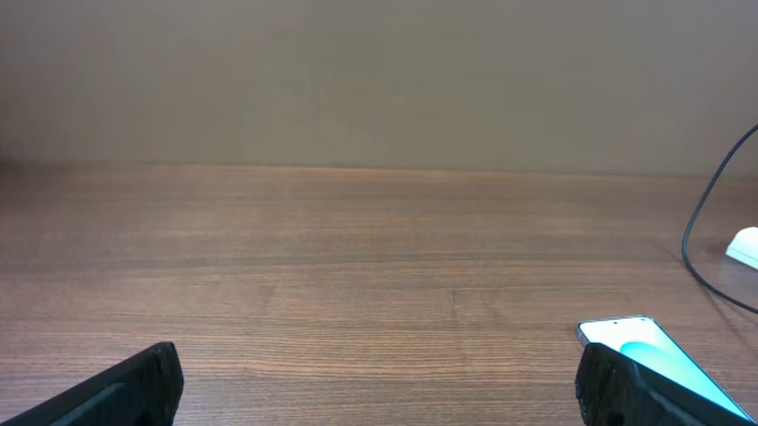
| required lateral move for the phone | right |
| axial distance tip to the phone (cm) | 18.6 |
